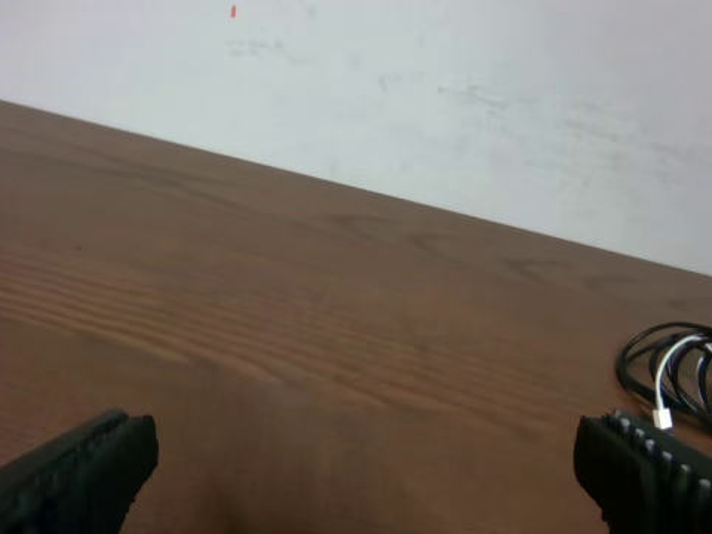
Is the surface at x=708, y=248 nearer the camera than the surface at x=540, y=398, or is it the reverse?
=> the surface at x=540, y=398
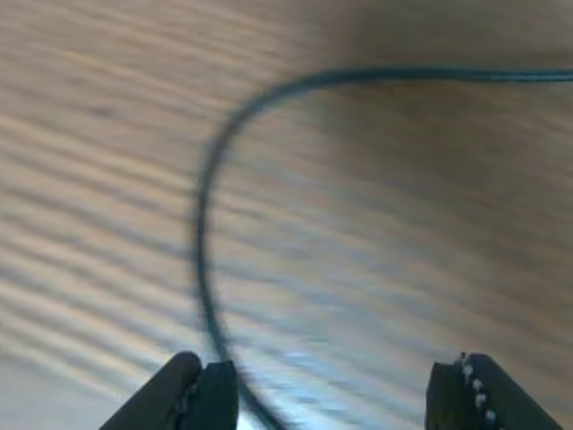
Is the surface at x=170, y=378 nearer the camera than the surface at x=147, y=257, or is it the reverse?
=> the surface at x=170, y=378
